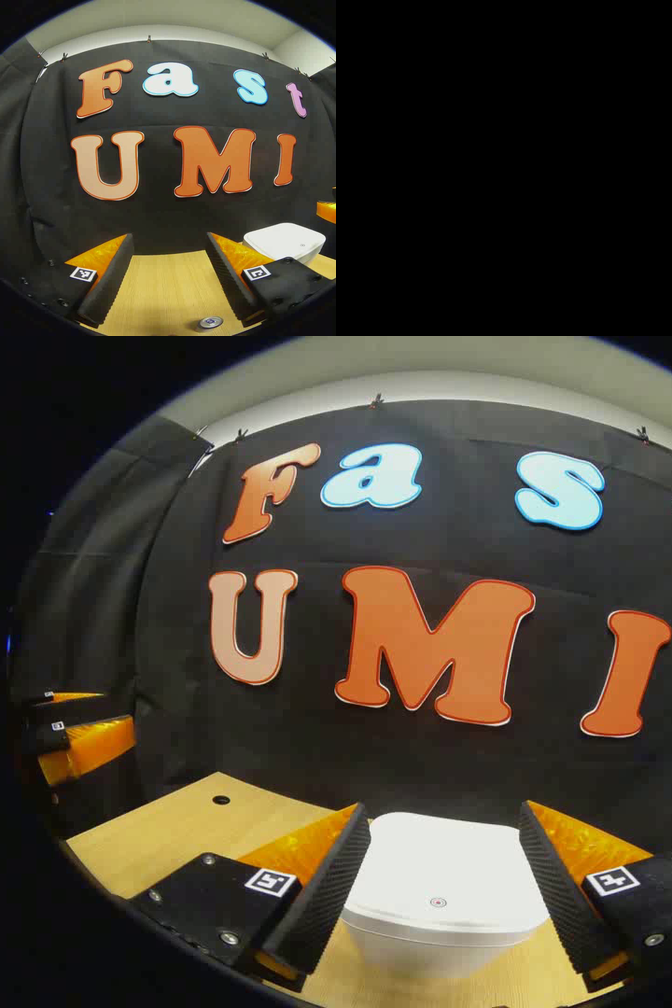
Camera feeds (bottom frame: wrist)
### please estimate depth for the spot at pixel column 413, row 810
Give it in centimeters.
It's 64.8 centimeters away.

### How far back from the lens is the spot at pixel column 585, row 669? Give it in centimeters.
42.9 centimeters.

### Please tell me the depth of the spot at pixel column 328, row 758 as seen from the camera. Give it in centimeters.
Maybe 71.0 centimeters.

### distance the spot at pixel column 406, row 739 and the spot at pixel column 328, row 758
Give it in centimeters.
It's about 21.0 centimeters.

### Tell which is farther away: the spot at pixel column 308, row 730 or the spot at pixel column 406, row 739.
Looks like the spot at pixel column 308, row 730.

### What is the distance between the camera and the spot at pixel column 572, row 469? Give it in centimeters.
Roughly 37.6 centimeters from the viewpoint.

